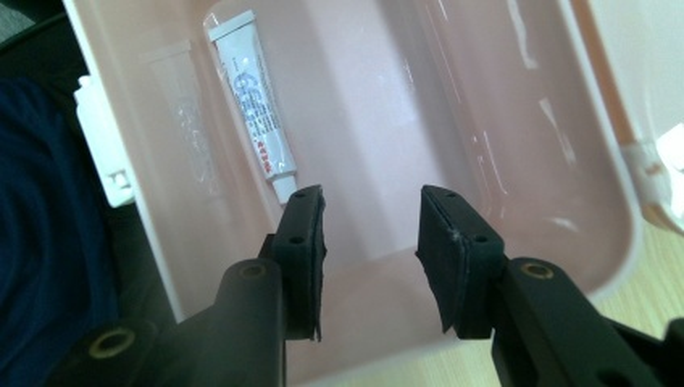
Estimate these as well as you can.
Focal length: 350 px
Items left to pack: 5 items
The surface at (483,131) is how far from the surface at (633,337), in cm?
Answer:
18.9 centimeters
Checking: how far is the surface at (291,173) from the white tube at (249,104), in cm?
Answer:
5.5 centimeters
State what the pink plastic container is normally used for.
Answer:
Storing and carrying small items
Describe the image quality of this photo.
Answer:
The photo is slightly soft and grainy, with bright glare on the right side.
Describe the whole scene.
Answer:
Two black gripper fingers reach over an open pale pink plastic container. A small white squeeze tube with blue and red printing lies inside it. The container rests on a light wood-look surface, with dark fabric visible on the left.
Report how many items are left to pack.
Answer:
There are 5 items left to pack.
